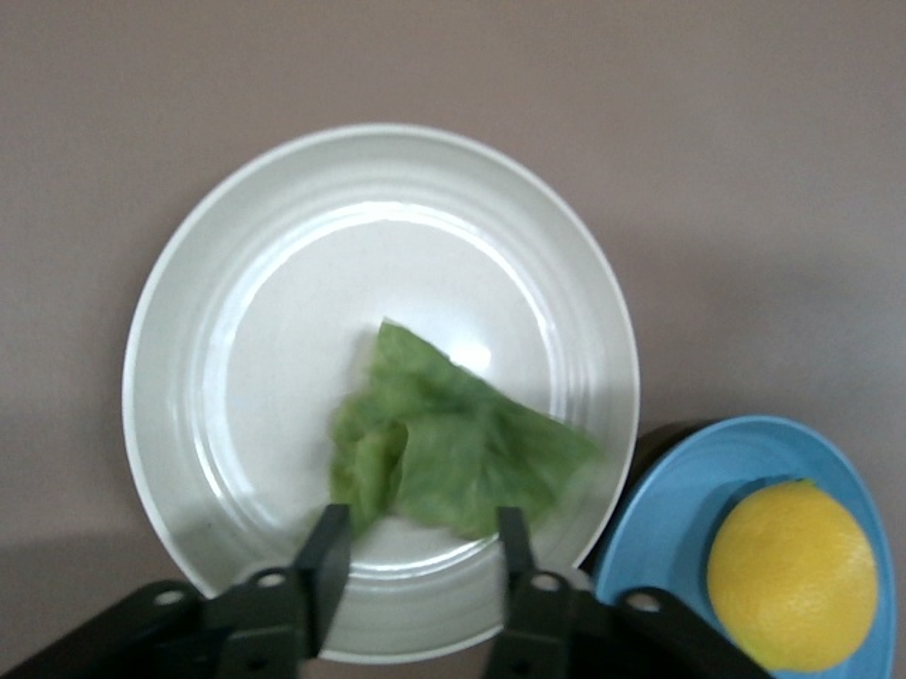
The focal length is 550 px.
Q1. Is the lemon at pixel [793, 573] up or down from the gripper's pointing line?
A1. down

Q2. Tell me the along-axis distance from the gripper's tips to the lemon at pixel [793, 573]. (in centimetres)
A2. about 6.9 cm

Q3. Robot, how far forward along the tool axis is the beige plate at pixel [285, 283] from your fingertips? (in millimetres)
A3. about 49 mm

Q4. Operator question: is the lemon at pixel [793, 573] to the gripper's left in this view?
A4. no

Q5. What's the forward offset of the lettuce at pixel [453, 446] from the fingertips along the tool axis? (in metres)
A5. about 0.044 m

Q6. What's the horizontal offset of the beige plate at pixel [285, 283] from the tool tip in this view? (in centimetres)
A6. 5.4 cm left

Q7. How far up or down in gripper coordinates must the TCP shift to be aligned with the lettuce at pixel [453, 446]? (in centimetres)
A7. 2.1 cm up

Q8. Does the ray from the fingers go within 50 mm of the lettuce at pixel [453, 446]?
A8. yes

